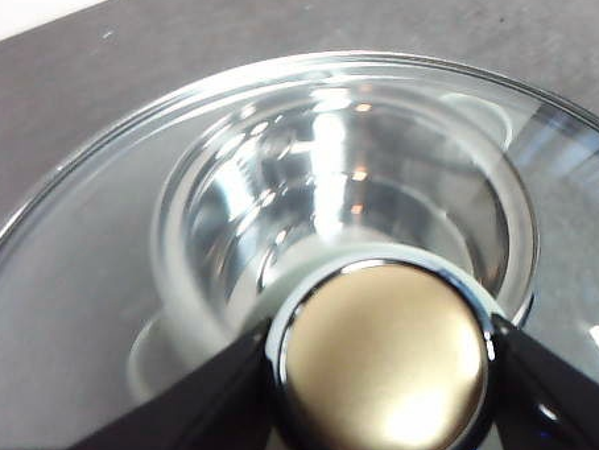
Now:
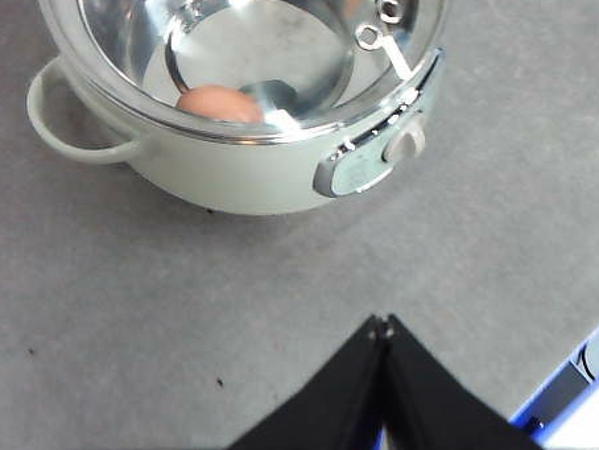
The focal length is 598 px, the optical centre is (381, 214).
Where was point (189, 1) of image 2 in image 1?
[281, 235]
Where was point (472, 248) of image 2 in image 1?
out of view
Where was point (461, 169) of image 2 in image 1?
hidden
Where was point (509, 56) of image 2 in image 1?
[594, 279]
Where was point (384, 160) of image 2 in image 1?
hidden
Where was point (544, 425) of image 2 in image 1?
out of view
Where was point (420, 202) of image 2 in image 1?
hidden
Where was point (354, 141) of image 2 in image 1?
hidden
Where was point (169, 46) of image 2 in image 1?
[259, 279]
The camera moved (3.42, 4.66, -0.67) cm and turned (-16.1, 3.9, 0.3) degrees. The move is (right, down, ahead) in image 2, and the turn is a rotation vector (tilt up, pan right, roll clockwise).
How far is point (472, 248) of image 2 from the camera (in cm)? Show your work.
In image 1: out of view, so can't triangulate
Estimated depth ≈ 46.0 cm
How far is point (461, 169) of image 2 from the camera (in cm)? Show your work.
In image 1: hidden, so can't triangulate
Estimated depth ≈ 48.1 cm
